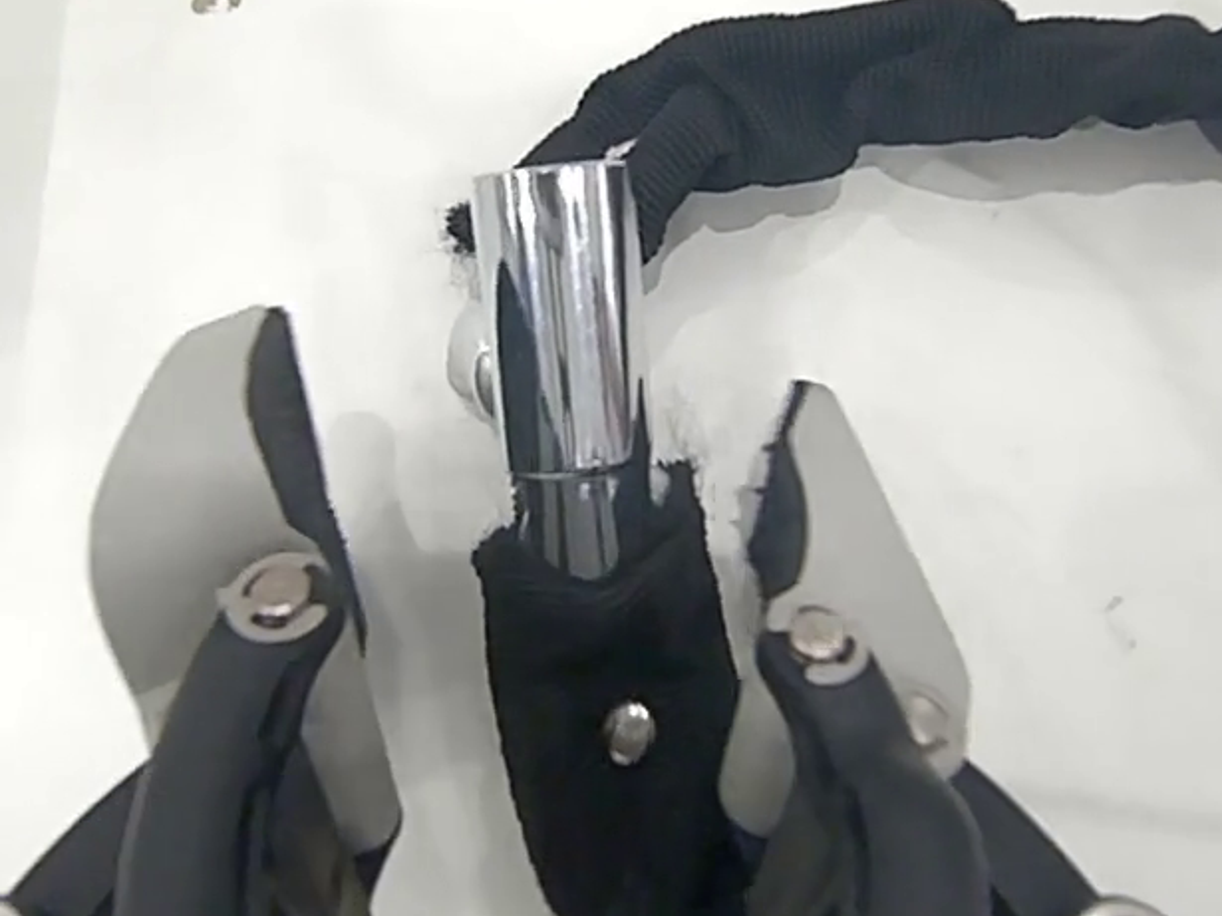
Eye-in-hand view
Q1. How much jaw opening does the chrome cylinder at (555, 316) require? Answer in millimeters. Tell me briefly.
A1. Edge to edge, the chrome cylinder at (555, 316) spans 16 mm.

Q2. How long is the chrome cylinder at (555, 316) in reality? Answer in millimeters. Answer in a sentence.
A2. Based on the photo, the length of the chrome cylinder at (555, 316) is estimated at 48 mm.

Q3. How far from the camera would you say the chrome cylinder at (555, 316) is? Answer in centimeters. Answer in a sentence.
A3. From where the picture was taken, the chrome cylinder at (555, 316) is about 11.2 cm away.

